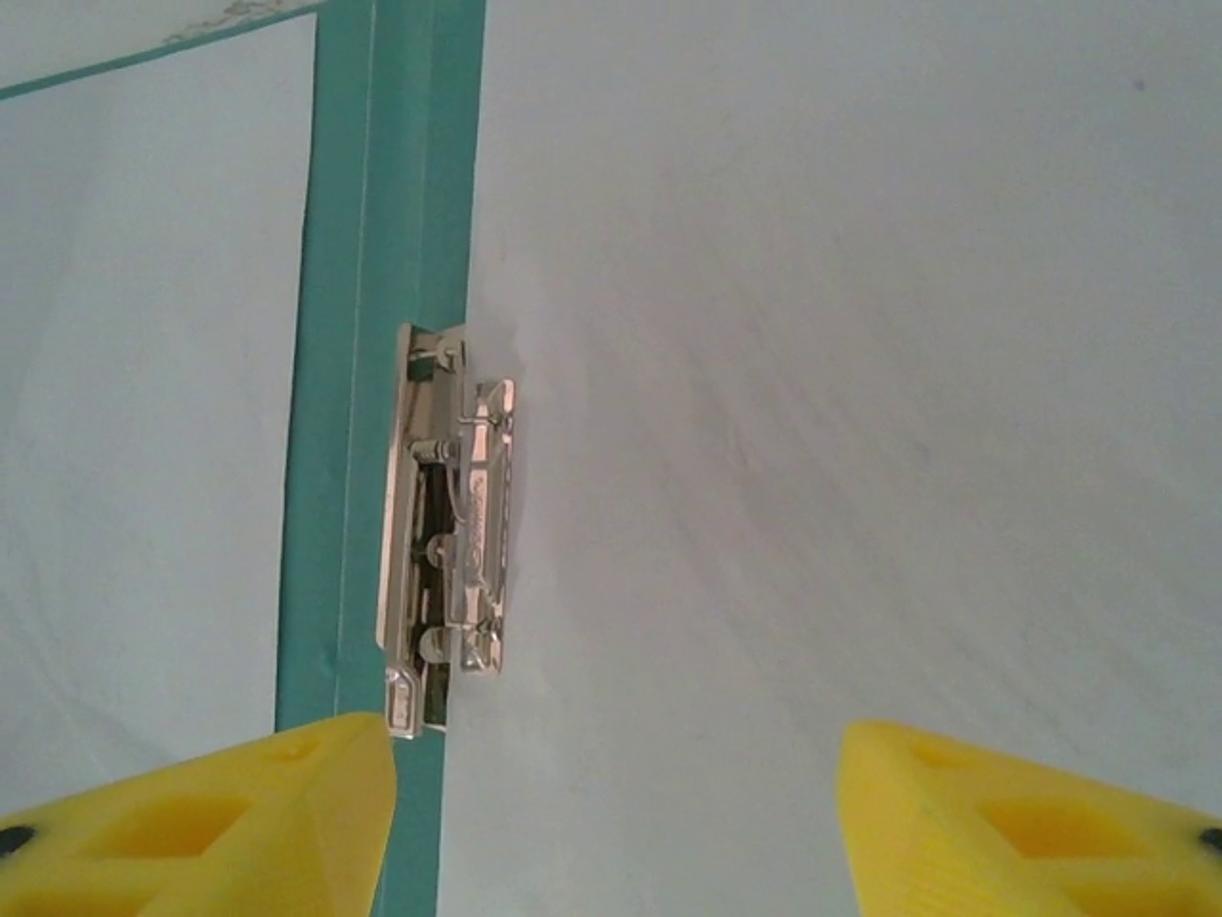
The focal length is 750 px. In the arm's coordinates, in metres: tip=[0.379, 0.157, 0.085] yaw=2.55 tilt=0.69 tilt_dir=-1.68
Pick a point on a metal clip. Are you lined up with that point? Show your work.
Metal clip: pixel (449, 526)
Spot straight below the gripper: (737, 691)
Gap right in the picture ≈ -0.069 m
Gap up in the picture ≈ 0.037 m
Picture right, in the arm's axes = (cos(yaw), sin(yaw)) = (cos(2.55), sin(2.55)) = (-0.830, 0.558)
Picture up, in the arm's axes = (-sin(yaw), cos(yaw)) = (-0.558, -0.830)
Move = gap right × picture right + gap up × picture up = -0.069 × (-0.830, 0.558) + 0.037 × (-0.558, -0.830) = (0.037, -0.069) m
Target = tip + move = (0.379, 0.157) + (0.037, -0.069) = (0.416, 0.088) m
Distance to move = √(0.037² + (-0.069)²) = 0.078 m
Lined up (within 0.02 m)? 0.078 ≥ 0.02, so no
